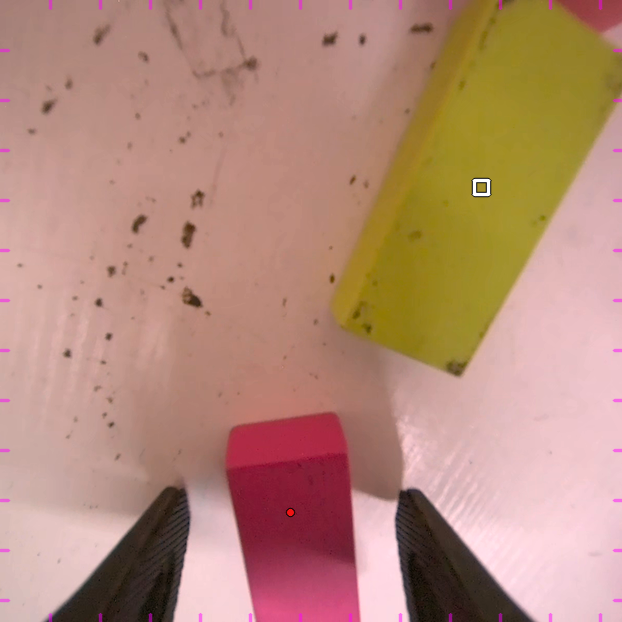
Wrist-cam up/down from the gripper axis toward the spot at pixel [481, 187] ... up
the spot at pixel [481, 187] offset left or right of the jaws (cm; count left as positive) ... -3
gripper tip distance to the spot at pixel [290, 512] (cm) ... 2
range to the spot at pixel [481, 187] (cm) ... 6
